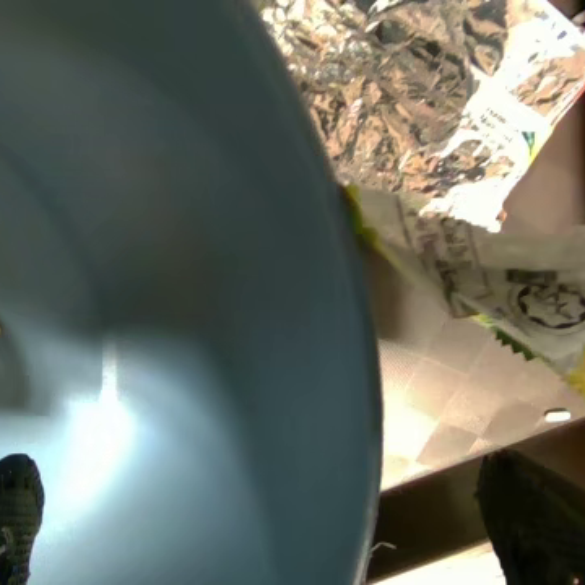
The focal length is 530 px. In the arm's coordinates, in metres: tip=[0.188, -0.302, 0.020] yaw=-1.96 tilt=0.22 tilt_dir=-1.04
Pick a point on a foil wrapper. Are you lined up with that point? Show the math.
Foil wrapper: at (441, 82)
Spot straight below the gripper: (243, 419)
Gap right in the picture: about 0.034 m
Gap up in the picture: about 0.069 m
Picture right, in the arm's axes = (cos(yaw), sin(yaw)) = (cos(-1.96), sin(-1.96)) = (-0.379, -0.925)
Picture up, in the arm's axes = (-sin(yaw), cos(yaw)) = (0.925, -0.379)
Move = gap right * picture right + gap up * picture up = 0.034 * (-0.379, -0.925) + 0.069 * (0.925, -0.379) = (0.051, -0.058) m
Target = tip + move = (0.188, -0.302) + (0.051, -0.058) = (0.239, -0.360) m
Length of the move = sqrt(0.051^2 + (-0.058)^2) = 0.077 m
Lined up (within 0.02 m)? 0.077 >= 0.02, so no
